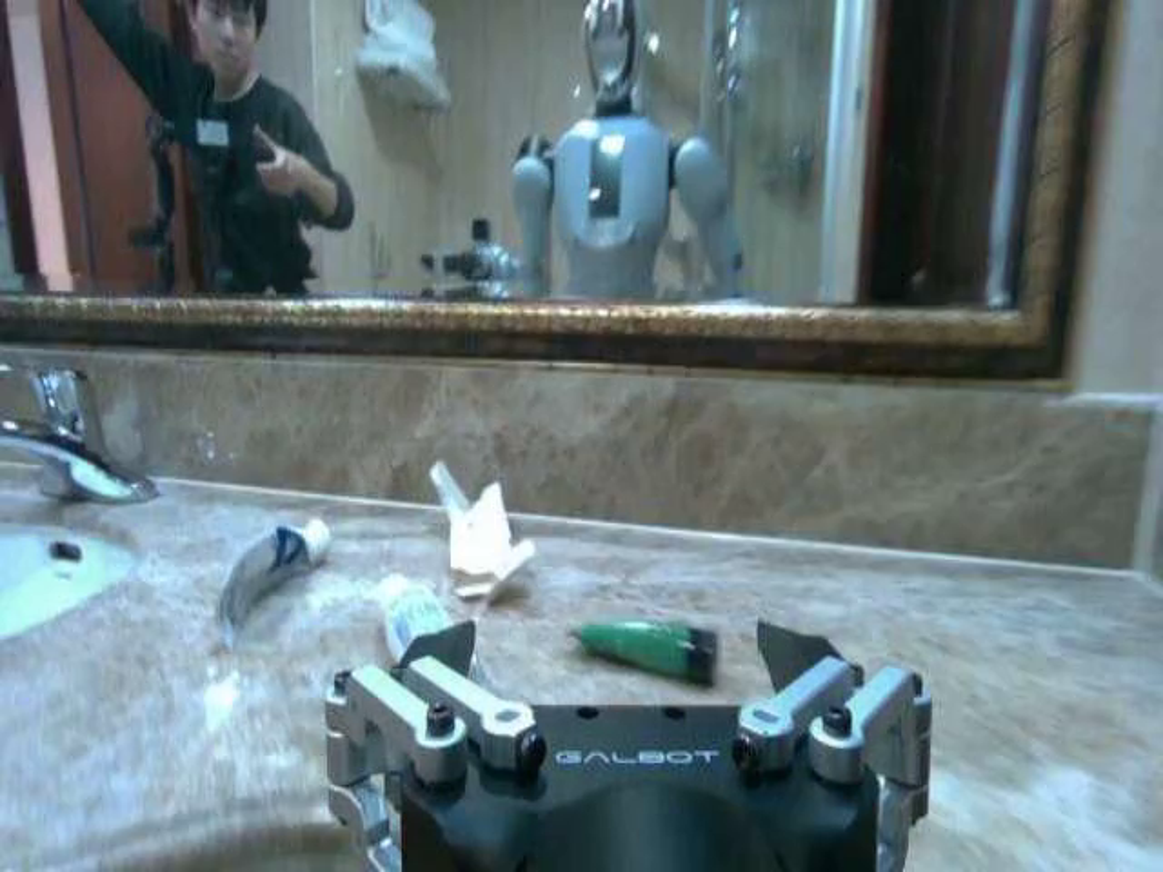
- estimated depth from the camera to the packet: 54.0 cm
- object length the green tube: 9.4 cm
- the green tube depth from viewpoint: 39.2 cm
